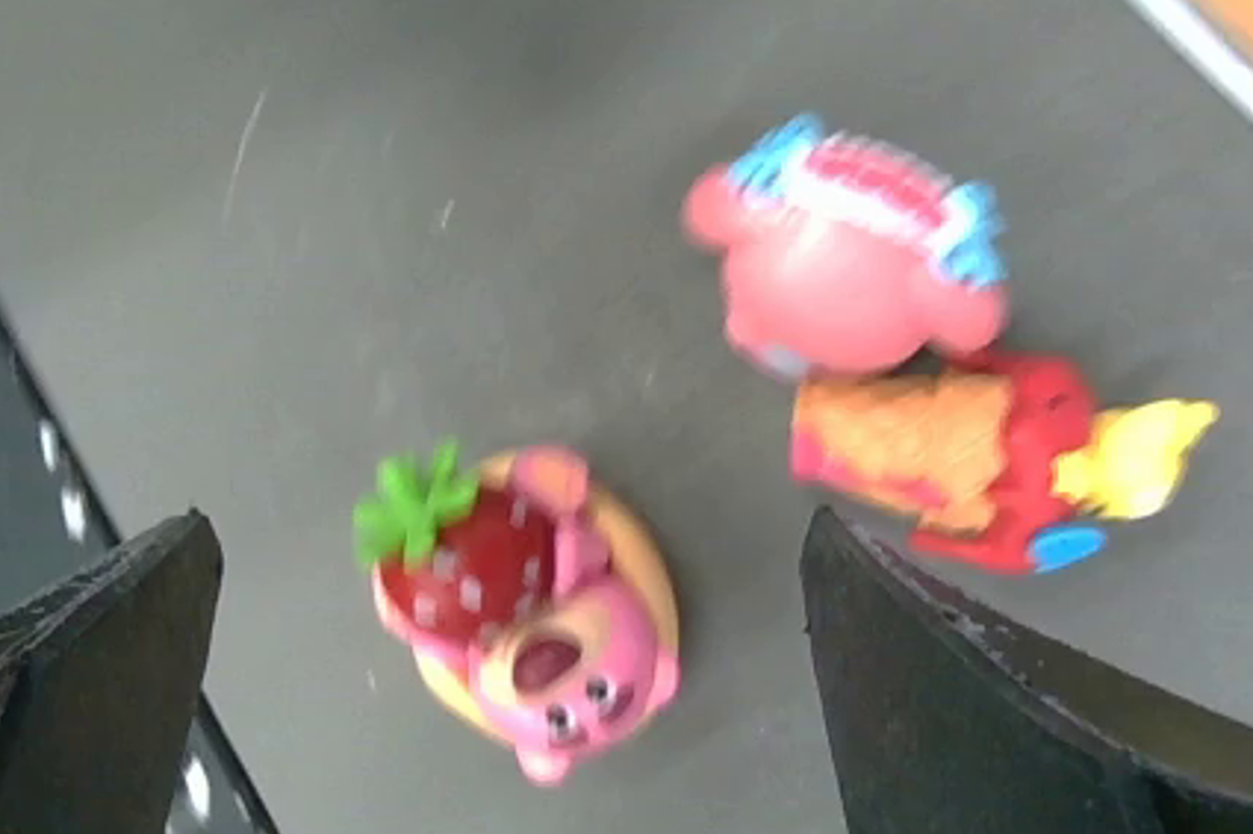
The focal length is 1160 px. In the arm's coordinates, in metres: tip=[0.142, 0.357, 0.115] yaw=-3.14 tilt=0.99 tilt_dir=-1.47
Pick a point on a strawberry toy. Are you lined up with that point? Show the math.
Strawberry toy: pixel (452, 543)
Going straight down, the gripper lands at: (568, 531)
Error right in the image ≈ -0.018 m
Error up in the image ≈ -0.002 m
Image right, in the arm's axes = (cos(yaw), sin(yaw)) = (cos(-3.14), sin(-3.14)) = (-1.000, -0.002)
Image up, in the arm's axes = (-sin(yaw), cos(yaw)) = (0.002, -1.000)
Move = error right × image right + error up × image up = -0.018 × (-1.000, -0.002) + (-0.002) × (0.002, -1.000) = (0.018, 0.002) m
Target = tip + move = (0.142, 0.357) + (0.018, 0.002) = (0.160, 0.359) m
Distance to move = √(0.018² + 0.002²) = 0.018 m
Lined up (within 0.02 m)? 0.018 < 0.02, so yes
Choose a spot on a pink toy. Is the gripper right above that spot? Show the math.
Pink toy: pixel (865, 263)
Going straight down, the gripper lands at: (568, 531)
Error right in the image ≈ 0.052 m
Error up in the image ≈ 0.045 m
Image right, in the arm's axes = (cos(yaw), sin(yaw)) = (cos(-3.14), sin(-3.14)) = (-1.000, -0.002)
Image up, in the arm's axes = (-sin(yaw), cos(yaw)) = (0.002, -1.000)
Move = error right × image right + error up × image up = 0.052 × (-1.000, -0.002) + 0.045 × (0.002, -1.000) = (-0.052, -0.045) m
Target = tip + move = (0.142, 0.357) + (-0.052, -0.045) = (0.090, 0.312) m
Distance to move = √((-0.052)² + (-0.045)²) = 0.069 m
Lined up (within 0.02 m)? 0.069 ≥ 0.02, so no
